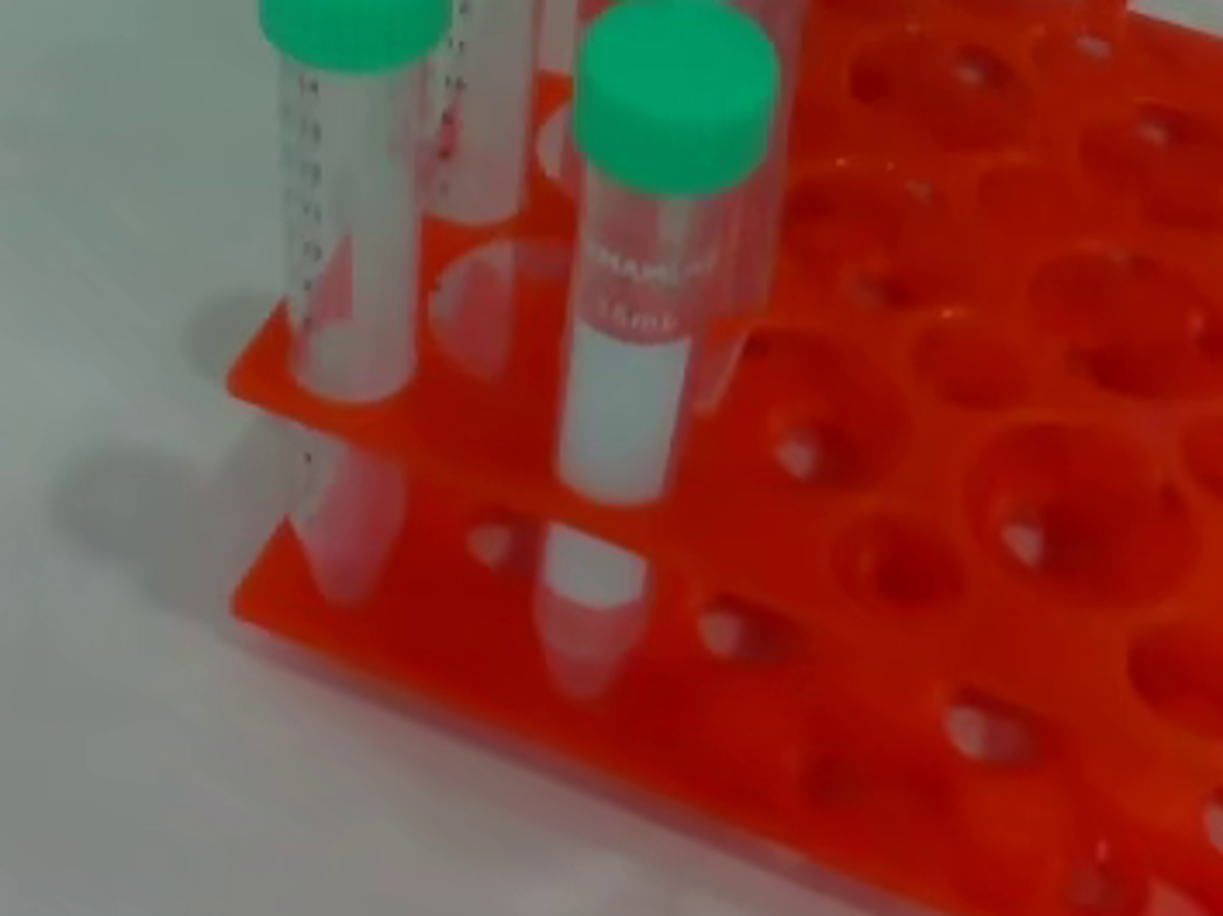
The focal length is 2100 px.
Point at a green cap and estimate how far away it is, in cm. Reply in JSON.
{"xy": [675, 101], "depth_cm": 21.0}
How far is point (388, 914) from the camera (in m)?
0.268
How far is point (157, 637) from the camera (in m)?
0.295
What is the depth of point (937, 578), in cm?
25.3
